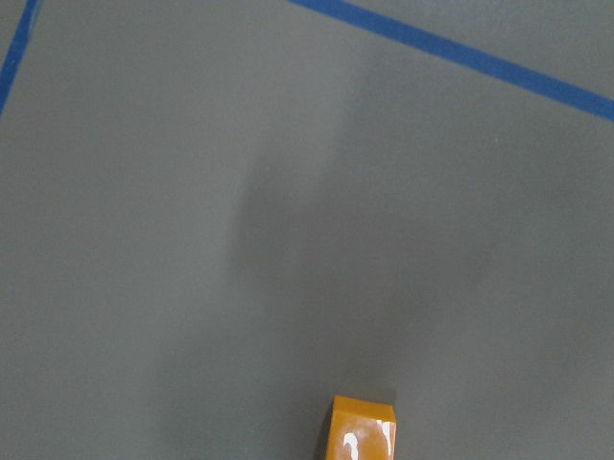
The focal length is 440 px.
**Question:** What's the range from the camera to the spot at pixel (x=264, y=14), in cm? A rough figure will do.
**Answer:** 24 centimetres

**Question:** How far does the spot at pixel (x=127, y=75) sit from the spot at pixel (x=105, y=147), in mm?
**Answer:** 41 millimetres

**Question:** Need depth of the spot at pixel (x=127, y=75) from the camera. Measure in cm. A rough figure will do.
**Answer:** 24 centimetres

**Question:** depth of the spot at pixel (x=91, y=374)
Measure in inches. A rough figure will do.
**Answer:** 10 inches

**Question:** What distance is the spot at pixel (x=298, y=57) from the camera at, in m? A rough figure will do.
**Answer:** 0.23 metres

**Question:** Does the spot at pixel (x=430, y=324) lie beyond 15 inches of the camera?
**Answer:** no

